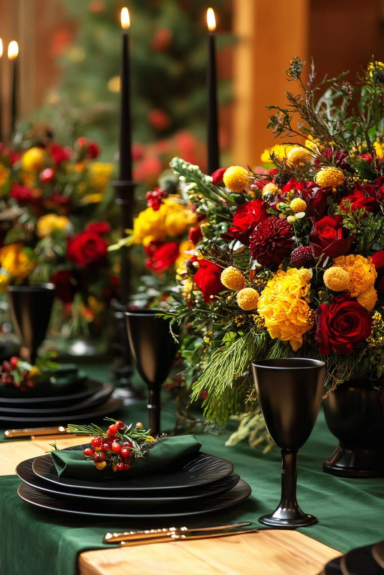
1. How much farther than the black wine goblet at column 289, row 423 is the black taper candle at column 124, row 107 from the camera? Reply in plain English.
The extra depth of the black taper candle at column 124, row 107 over the black wine goblet at column 289, row 423 is 0.7 m.
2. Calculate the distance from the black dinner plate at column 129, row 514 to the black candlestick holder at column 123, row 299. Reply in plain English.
Measured point to point, the black dinner plate at column 129, row 514 and the black candlestick holder at column 123, row 299 are 0.8 m apart.
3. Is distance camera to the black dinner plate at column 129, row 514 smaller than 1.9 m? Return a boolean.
True
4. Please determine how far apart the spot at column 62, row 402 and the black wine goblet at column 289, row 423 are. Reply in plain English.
In the real scene, the spot at column 62, row 402 and the black wine goblet at column 289, row 423 are separated by 0.6 m, point to point.
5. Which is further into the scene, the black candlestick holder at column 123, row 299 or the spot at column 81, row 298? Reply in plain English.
Comparing how far the black candlestick holder at column 123, row 299 and the spot at column 81, row 298 are from the camera, the farther is the spot at column 81, row 298.
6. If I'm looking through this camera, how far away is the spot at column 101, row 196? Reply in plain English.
The camera sees the spot at column 101, row 196 at a depth of 2.5 m.
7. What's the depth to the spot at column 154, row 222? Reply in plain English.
The camera's distance to the spot at column 154, row 222 comes out to 1.8 m.
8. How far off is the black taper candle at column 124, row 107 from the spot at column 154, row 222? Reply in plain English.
The segment joining the spot at column 154, row 222 and the black taper candle at column 124, row 107 has a length of 0.2 m.
